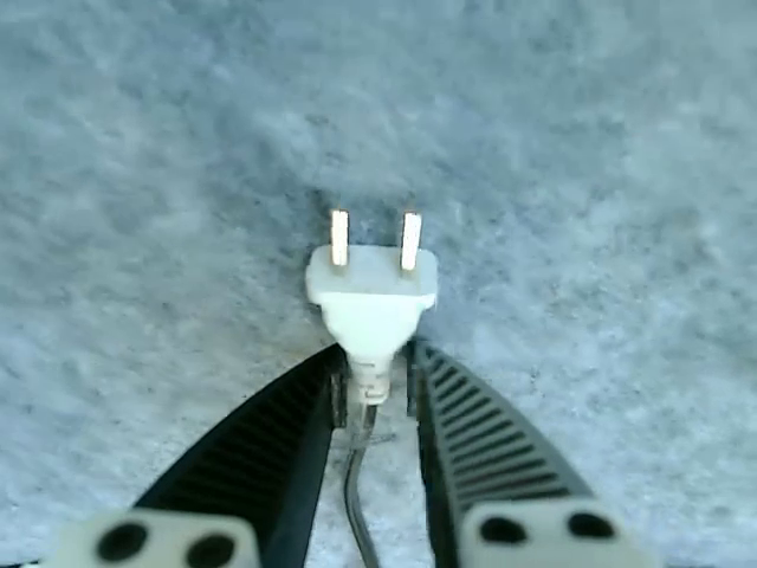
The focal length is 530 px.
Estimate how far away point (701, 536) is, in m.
0.15
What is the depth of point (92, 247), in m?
0.12
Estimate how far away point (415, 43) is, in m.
0.08
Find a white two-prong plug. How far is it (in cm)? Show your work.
Position in the image: (371, 290)
Edge pixels: (319, 305), (424, 310)
Span in the image = sqrt((424 - 319)^2 + (310 - 305)^2) = 105 px
True span: about 2.0 cm
Distance = focal length * true span / span in the image = 530 * 2.0 / 105 = 10.1 cm
